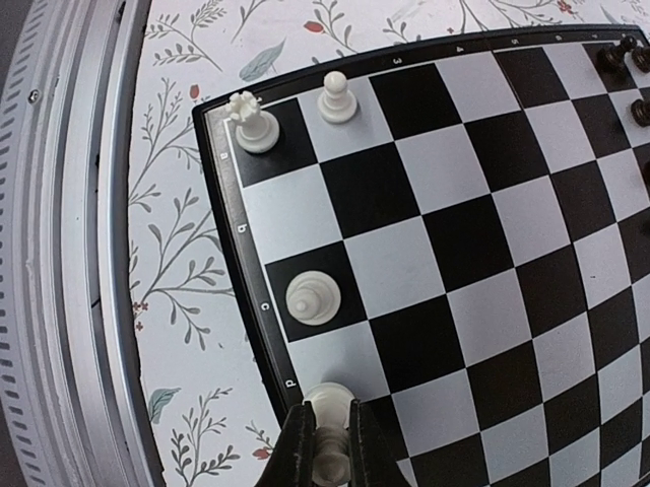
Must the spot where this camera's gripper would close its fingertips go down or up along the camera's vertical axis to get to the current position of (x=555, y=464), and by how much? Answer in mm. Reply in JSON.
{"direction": "down", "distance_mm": 54}

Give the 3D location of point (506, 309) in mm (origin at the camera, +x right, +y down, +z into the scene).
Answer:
(72, 28, 124)

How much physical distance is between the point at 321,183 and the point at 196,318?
82mm

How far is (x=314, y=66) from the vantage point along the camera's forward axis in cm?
13.9

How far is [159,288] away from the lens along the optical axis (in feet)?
0.491

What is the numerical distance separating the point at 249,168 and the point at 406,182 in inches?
2.46

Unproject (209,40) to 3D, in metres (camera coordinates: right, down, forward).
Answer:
(-0.064, -0.109, 0.159)

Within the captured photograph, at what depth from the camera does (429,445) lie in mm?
121

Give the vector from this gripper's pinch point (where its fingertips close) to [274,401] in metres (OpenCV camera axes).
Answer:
(-0.022, 0.012, 0.034)

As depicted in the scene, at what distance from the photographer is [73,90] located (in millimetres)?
163

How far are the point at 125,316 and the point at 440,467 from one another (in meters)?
0.163

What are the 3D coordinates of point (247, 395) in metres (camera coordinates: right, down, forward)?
(-0.036, 0.070, 0.144)

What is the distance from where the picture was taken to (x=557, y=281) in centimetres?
12.4

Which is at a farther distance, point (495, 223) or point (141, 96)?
point (141, 96)

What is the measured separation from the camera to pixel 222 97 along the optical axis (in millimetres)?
139

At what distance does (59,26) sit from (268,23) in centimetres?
17.2

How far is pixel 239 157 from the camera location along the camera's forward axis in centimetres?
13.5

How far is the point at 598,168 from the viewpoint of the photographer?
127mm

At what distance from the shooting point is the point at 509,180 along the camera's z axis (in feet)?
0.422

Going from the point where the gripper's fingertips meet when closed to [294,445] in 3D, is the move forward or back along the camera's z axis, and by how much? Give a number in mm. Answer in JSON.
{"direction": "back", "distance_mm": 24}

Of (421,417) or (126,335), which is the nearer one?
(421,417)

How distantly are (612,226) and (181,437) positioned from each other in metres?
0.233

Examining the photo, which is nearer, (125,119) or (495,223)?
(495,223)

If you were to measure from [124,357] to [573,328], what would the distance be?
213 millimetres

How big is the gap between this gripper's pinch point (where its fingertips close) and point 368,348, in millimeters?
38
